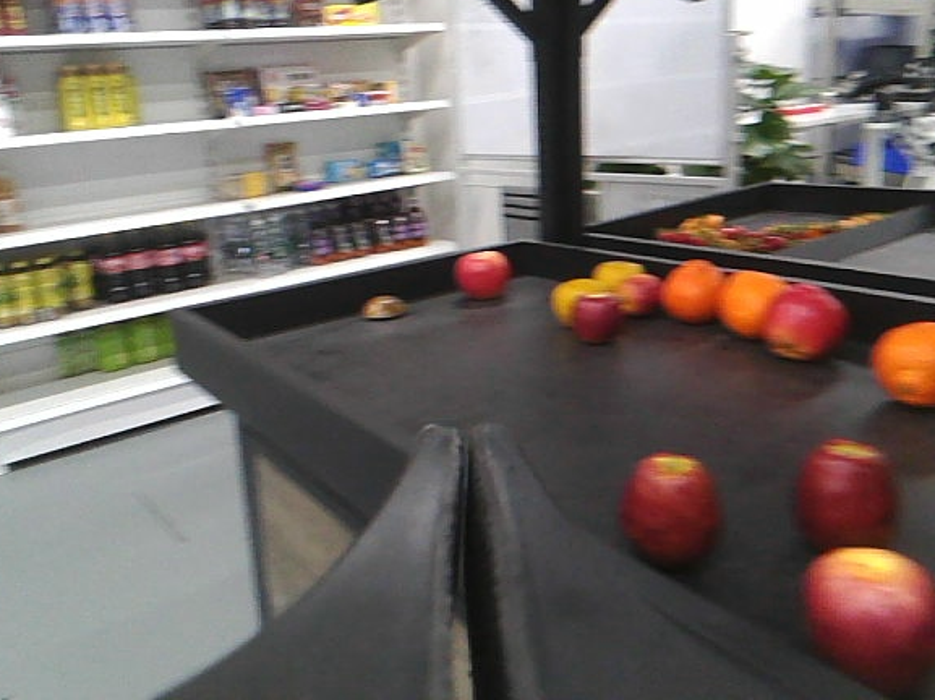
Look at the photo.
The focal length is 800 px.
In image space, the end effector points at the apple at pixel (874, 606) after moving down.
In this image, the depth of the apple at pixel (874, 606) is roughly 45.4 cm.
